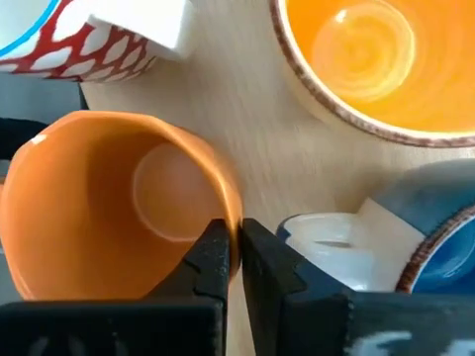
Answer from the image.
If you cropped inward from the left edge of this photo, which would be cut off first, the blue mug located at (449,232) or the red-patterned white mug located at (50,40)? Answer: the red-patterned white mug
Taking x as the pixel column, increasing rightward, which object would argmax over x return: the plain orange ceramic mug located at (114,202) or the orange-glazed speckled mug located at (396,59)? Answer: the orange-glazed speckled mug
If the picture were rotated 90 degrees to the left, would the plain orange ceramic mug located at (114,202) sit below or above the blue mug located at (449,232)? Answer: below
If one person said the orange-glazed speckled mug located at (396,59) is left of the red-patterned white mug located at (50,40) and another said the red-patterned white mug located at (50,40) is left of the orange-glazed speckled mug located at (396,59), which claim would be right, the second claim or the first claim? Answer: the second claim
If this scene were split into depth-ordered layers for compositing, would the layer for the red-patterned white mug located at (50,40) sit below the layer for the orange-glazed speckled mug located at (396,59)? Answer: no
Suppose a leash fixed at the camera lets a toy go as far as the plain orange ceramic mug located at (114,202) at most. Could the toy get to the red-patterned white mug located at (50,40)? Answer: yes
